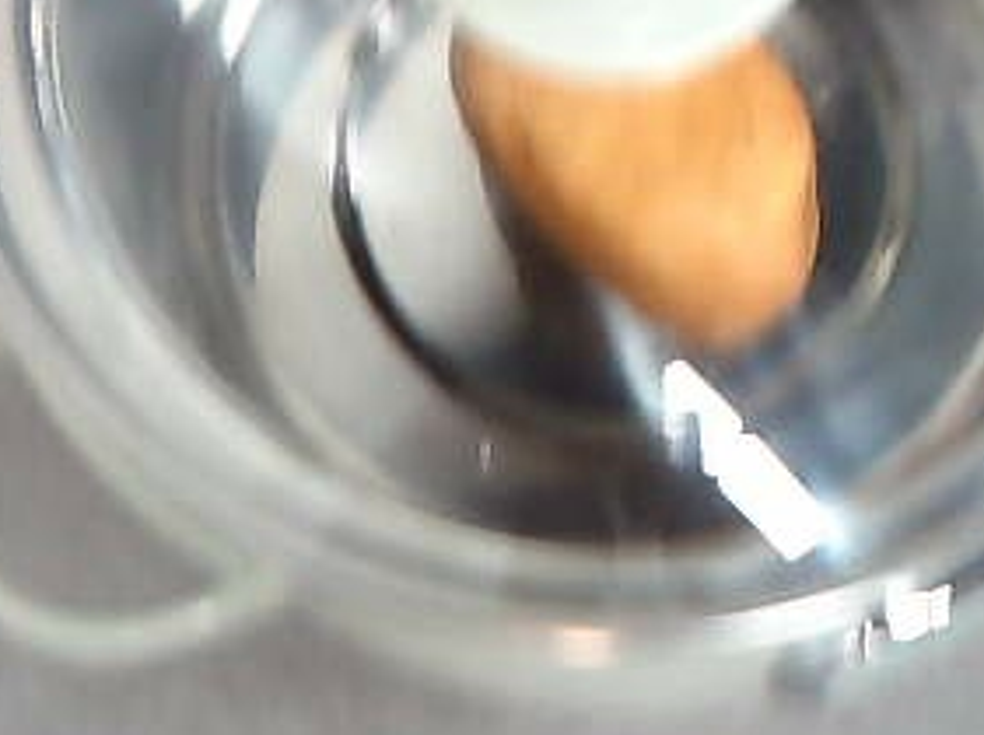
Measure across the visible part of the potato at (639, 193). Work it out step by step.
True size ~ 6.9 cm
Edge pixels: (507, 195), (818, 191)
Apparent size = sqrt((818 - 507)**2 + (195 - 191)**2) = 311 px
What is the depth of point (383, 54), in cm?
37.3
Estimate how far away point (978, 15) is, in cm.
36.9
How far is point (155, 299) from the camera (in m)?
0.290
